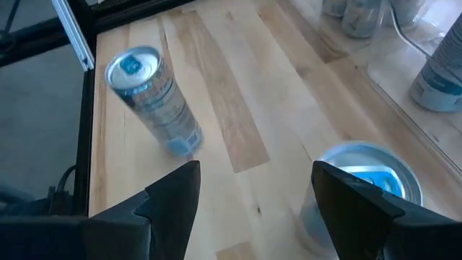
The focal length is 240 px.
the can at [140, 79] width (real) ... 0.05 m
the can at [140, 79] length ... 0.13 m
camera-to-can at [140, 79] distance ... 0.19 m
